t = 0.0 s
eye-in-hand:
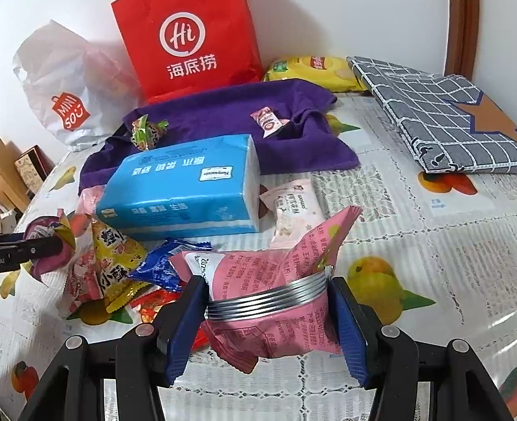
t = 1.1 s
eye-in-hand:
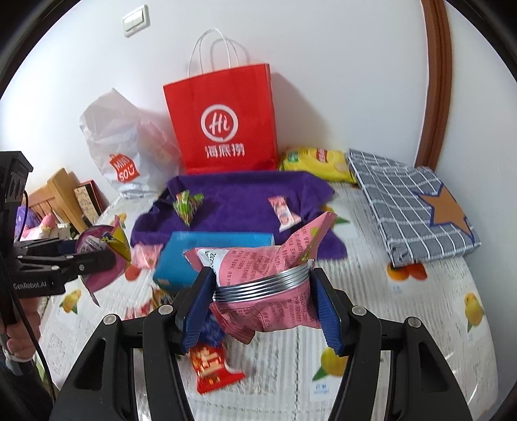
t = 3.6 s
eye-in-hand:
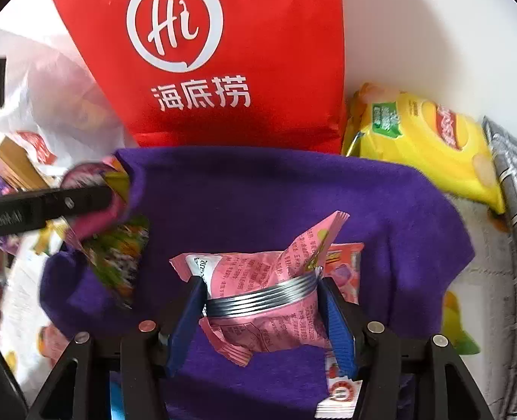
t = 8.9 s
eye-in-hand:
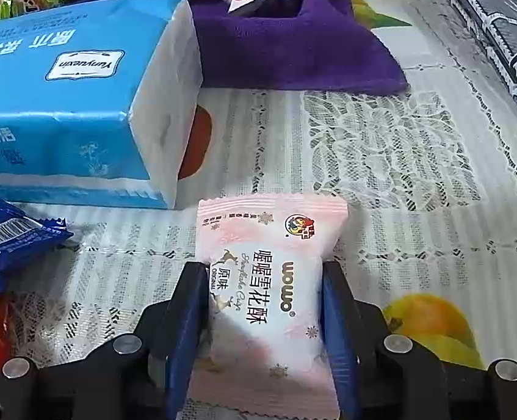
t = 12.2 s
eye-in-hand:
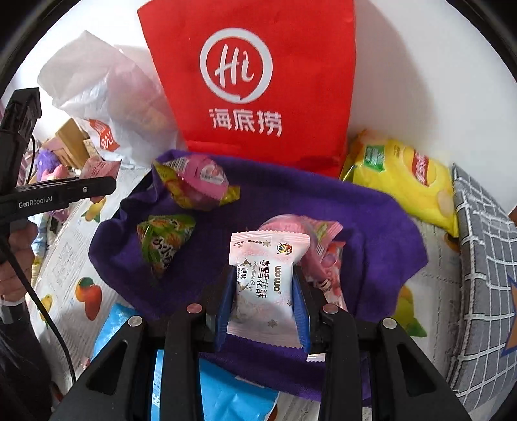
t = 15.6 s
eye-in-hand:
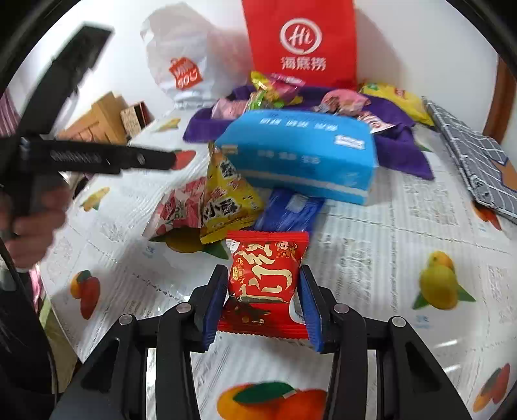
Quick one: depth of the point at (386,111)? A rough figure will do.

around 28 centimetres

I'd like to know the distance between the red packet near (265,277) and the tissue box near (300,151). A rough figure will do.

around 11 centimetres

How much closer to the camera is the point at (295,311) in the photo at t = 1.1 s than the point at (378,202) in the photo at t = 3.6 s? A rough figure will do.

7 centimetres

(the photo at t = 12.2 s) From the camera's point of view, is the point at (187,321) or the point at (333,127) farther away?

the point at (333,127)

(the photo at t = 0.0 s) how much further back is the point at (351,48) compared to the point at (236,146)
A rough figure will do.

around 21 centimetres

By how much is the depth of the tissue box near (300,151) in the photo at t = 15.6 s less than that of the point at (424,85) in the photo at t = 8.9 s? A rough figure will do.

3 centimetres

